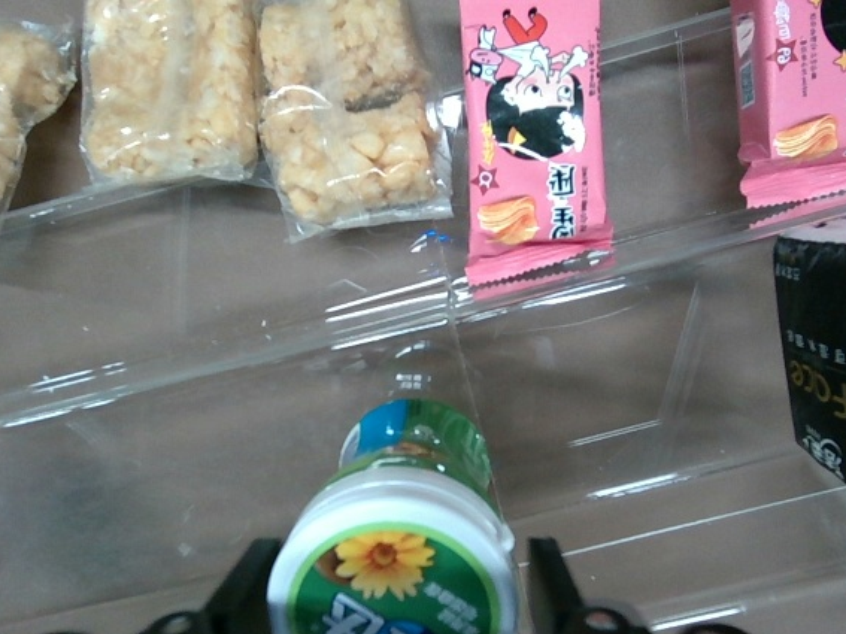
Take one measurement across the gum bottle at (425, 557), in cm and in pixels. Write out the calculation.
Actual size ~ 5.0 cm
Endpoints: (278, 557), (512, 557)
Size in pixels = 512 - 278 = 234 px
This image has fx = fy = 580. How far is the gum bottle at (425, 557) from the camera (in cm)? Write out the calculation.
Depth = focal length * actual size / size in pixels = 580 * 5.0 / 234 = 12.4 cm
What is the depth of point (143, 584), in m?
0.307
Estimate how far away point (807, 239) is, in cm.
16.3
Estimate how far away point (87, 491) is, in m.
0.298
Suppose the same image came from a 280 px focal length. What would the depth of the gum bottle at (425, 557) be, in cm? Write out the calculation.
Depth = focal length * actual size / size in pixels = 280 * 5.0 / 234 = 6.0 cm
